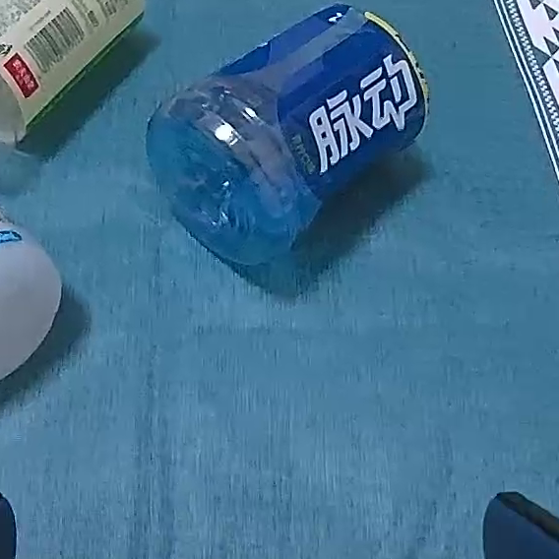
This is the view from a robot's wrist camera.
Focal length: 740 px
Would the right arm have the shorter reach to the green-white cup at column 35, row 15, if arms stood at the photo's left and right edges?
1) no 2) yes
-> 1
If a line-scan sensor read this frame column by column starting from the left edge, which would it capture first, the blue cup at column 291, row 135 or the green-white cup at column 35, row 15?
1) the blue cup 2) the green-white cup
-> 2
